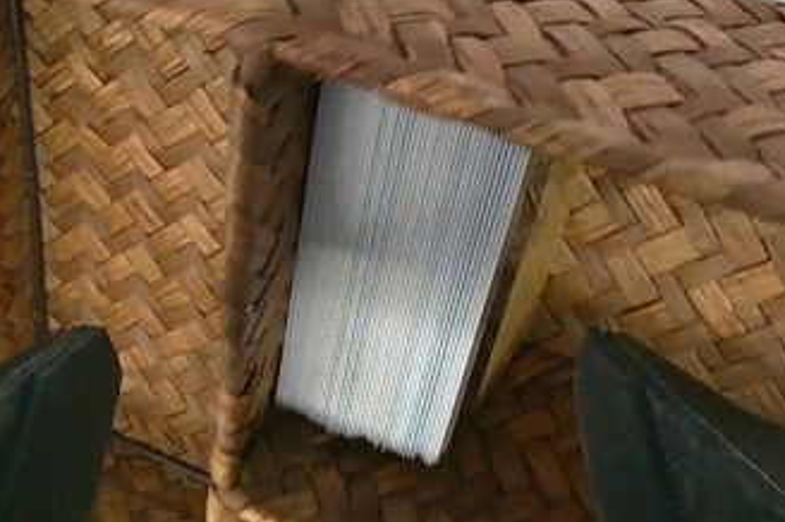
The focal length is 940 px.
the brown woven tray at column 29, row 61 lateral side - Left
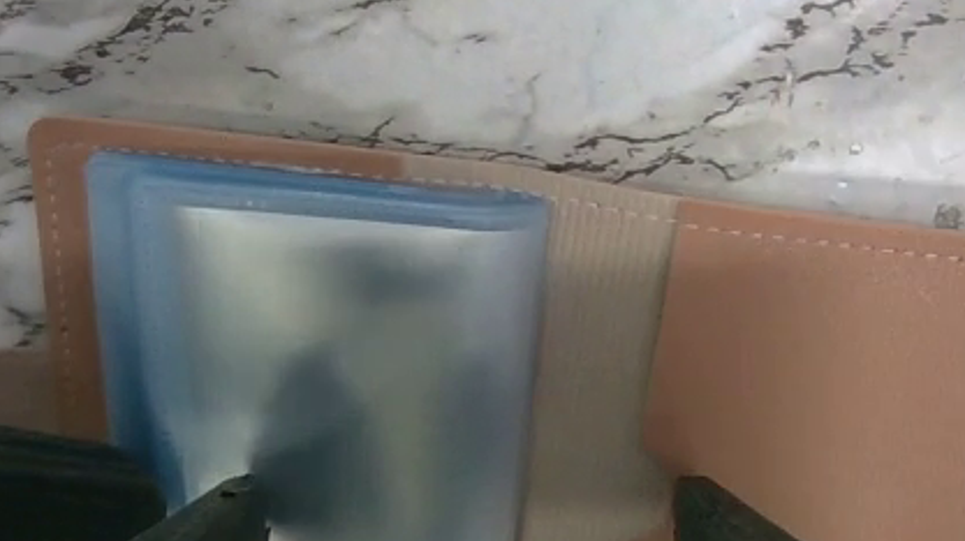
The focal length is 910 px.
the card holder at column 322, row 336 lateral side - Left
